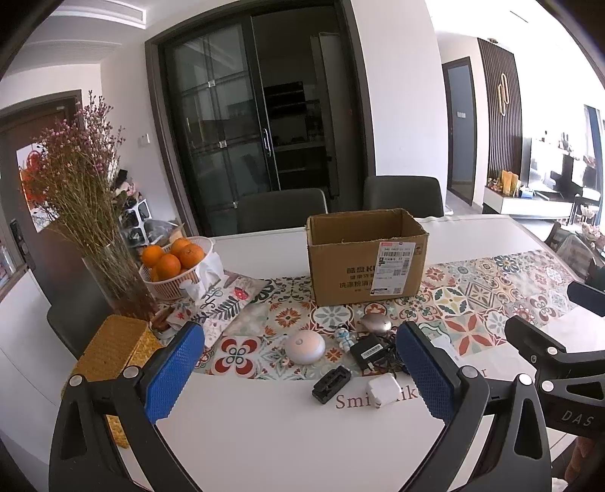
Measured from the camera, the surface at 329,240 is 56.9 cm away.
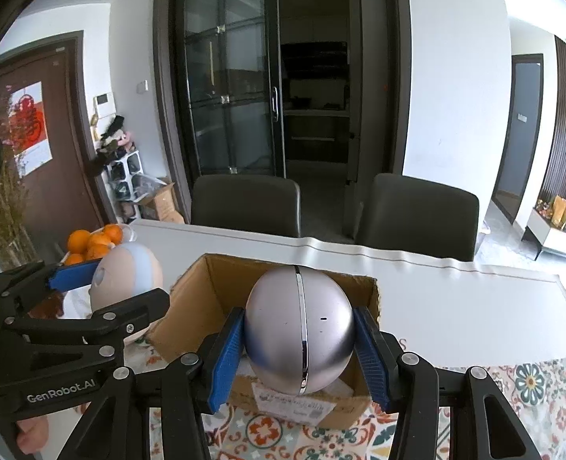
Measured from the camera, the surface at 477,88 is 80.2 cm away.
